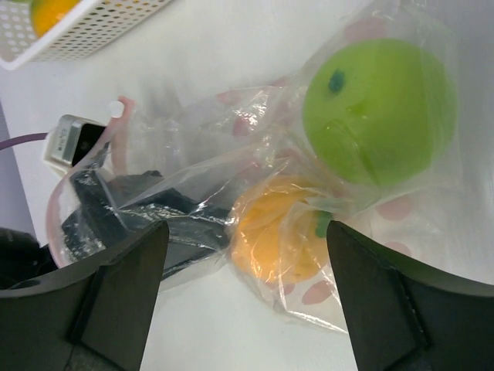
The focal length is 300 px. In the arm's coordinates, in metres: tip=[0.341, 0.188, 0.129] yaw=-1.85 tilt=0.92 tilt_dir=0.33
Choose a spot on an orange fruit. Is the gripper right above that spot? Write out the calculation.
Orange fruit: at (275, 247)
Spot straight below the gripper: (306, 205)
Offset right in the image ≈ -0.017 m
Offset up in the image ≈ -0.029 m
Image right, in the arm's axes = (cos(yaw), sin(yaw)) = (cos(-1.85), sin(-1.85)) = (-0.276, -0.961)
Image up, in the arm's axes = (-sin(yaw), cos(yaw)) = (0.961, -0.276)
Move = offset right × image right + offset up × image up = -0.017 × (-0.276, -0.961) + (-0.029) × (0.961, -0.276) = (-0.023, 0.024) m
New position = tip + move = (0.341, 0.188) + (-0.023, 0.024) = (0.318, 0.212) m
Length of the move = √((-0.023)² + 0.024²) = 0.033 m
Lined up (within 0.02 m)? 0.033 ≥ 0.02, so no
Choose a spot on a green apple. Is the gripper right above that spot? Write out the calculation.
Green apple: at (380, 112)
Spot straight below the gripper: (306, 205)
Offset right in the image ≈ 0.042 m
Offset up in the image ≈ 0.058 m
Image right, in the arm's axes = (cos(yaw), sin(yaw)) = (cos(-1.85), sin(-1.85)) = (-0.276, -0.961)
Image up, in the arm's axes = (-sin(yaw), cos(yaw)) = (0.961, -0.276)
Move = offset right × image right + offset up × image up = 0.042 × (-0.276, -0.961) + 0.058 × (0.961, -0.276) = (0.044, -0.056) m
New position = tip + move = (0.341, 0.188) + (0.044, -0.056) = (0.385, 0.132) m
Length of the move = √(0.044² + (-0.056)²) = 0.071 m
Lined up (within 0.02 m)? 0.071 ≥ 0.02, so no
